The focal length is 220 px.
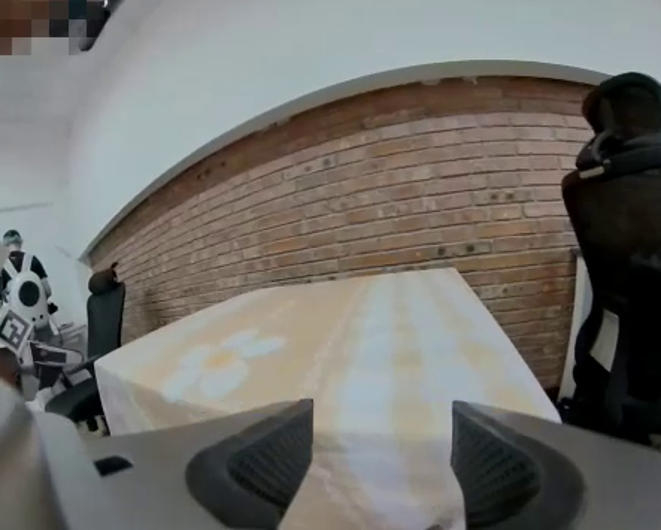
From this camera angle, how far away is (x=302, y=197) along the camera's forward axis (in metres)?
0.966

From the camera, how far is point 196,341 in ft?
1.343

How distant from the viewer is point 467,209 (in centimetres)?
72.9

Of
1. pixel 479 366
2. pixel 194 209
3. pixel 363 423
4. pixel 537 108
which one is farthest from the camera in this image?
pixel 194 209

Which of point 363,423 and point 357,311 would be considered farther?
point 357,311

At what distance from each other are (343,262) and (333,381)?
0.748 meters

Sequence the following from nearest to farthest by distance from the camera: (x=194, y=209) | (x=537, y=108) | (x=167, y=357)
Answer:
1. (x=167, y=357)
2. (x=537, y=108)
3. (x=194, y=209)

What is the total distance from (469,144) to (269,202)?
85.3cm

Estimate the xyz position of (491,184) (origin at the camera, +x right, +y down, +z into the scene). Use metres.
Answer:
(0.569, -0.315, 0.684)

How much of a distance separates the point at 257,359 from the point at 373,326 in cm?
16.6

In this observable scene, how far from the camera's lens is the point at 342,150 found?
2.872ft

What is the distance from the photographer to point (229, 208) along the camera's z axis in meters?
1.123

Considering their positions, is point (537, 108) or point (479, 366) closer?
point (479, 366)

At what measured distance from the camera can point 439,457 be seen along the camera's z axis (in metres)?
0.107

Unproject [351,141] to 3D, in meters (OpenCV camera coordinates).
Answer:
(0.068, -0.492, 0.857)

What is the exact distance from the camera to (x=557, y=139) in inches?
21.81

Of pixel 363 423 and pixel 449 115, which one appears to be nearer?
pixel 363 423

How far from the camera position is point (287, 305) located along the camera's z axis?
0.552 metres

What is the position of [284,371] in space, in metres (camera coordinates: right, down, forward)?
(-0.055, 0.116, 0.238)

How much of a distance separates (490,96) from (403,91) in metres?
0.331

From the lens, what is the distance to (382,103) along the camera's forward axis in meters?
0.791

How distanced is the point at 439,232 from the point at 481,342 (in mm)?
667

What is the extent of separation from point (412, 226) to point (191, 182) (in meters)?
1.204
